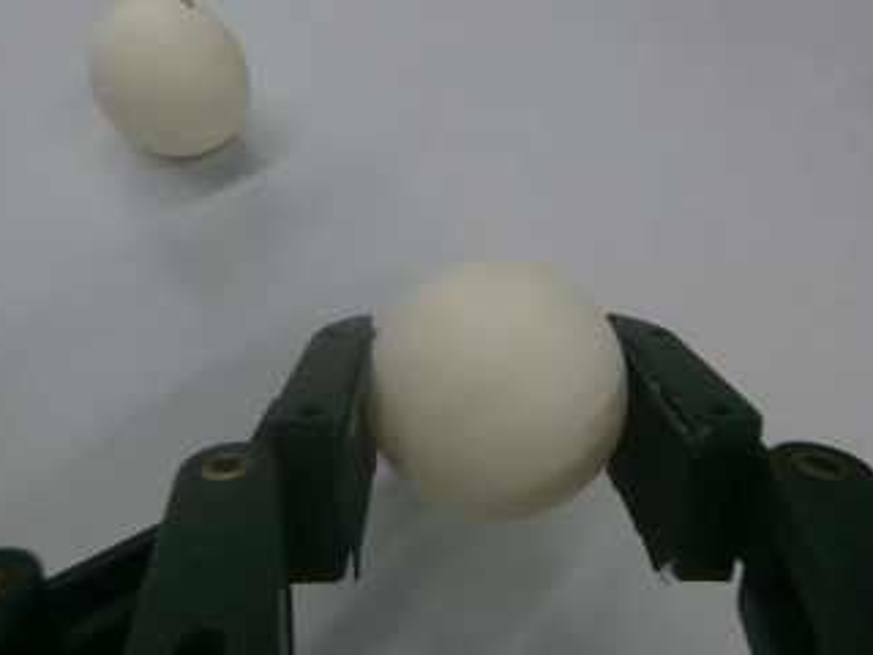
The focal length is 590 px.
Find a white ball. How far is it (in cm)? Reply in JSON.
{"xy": [497, 399], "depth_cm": 6.7}
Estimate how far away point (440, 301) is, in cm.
7.4
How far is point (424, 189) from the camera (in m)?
0.177
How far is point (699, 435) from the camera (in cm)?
6.1
